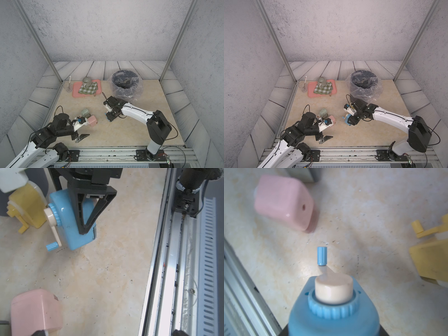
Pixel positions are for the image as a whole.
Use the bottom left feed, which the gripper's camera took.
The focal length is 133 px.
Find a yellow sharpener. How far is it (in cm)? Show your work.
Pixel: (29, 209)
Opposite edges: (13, 217), (44, 197)
Size in the image = √((44 − 13)² + (217 − 197)²) = 37 px
Actual size ≈ 8.0 cm
Depth = focal length × actual size ÷ size in the image = 133 × 8.0 ÷ 37 = 28.8 cm
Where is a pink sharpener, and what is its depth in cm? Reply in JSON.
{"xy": [35, 314], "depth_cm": 19.4}
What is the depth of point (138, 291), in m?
0.282
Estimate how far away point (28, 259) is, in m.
0.309
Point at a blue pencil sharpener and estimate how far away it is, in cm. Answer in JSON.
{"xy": [69, 226], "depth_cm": 19.9}
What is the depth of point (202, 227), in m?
0.347
